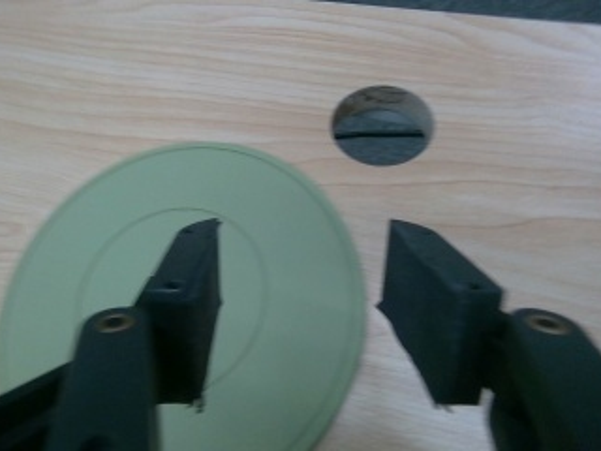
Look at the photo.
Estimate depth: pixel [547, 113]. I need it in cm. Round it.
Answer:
approximately 20 centimetres
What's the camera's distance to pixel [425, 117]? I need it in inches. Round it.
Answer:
approximately 8 inches
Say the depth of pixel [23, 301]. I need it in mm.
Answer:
approximately 178 millimetres
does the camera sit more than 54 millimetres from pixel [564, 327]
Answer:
yes
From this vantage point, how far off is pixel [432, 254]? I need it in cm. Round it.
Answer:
approximately 9 centimetres
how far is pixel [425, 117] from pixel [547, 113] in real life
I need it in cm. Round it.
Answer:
approximately 5 centimetres
